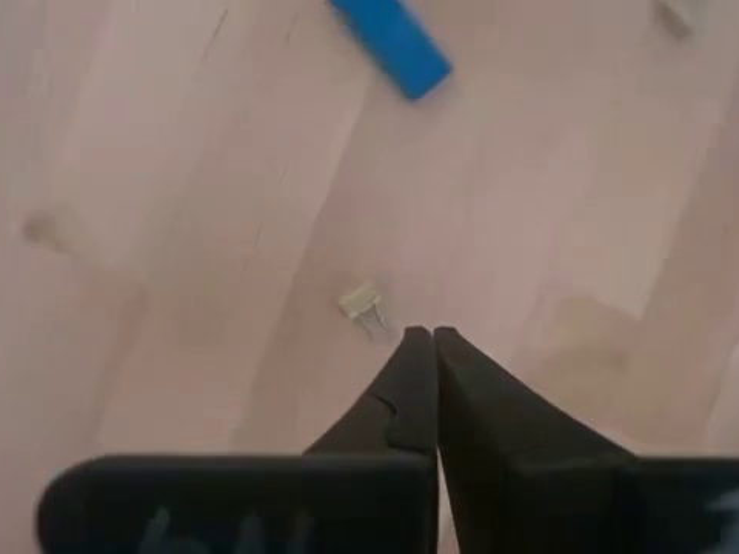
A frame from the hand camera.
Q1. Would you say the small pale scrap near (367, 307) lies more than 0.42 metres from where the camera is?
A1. No.

